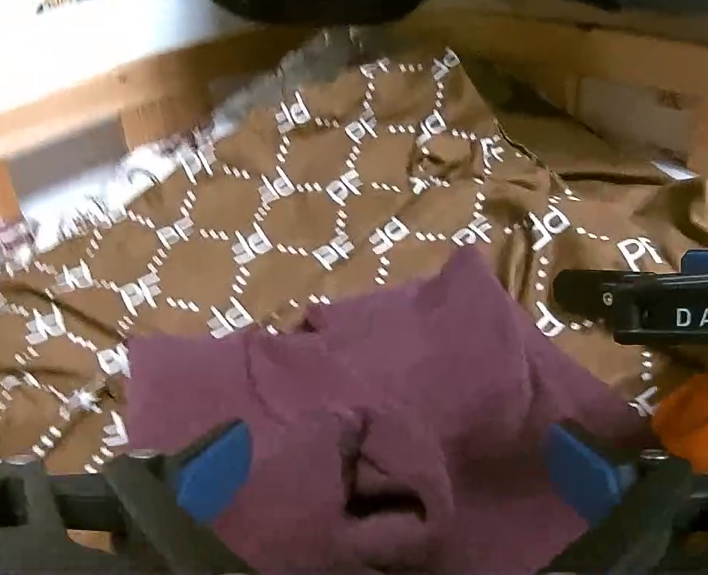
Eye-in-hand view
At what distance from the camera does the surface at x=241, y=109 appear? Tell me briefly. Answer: Its depth is about 23.0 inches.
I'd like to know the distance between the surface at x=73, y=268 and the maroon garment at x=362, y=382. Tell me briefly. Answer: Around 10.6 inches.
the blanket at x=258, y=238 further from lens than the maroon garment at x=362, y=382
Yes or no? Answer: yes
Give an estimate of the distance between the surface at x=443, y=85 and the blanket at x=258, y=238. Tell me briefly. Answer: About 8.4 inches apart.
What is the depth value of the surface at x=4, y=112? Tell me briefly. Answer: 19.0 inches from the camera.
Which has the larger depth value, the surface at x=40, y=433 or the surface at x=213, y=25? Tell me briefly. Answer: The surface at x=213, y=25 is further.
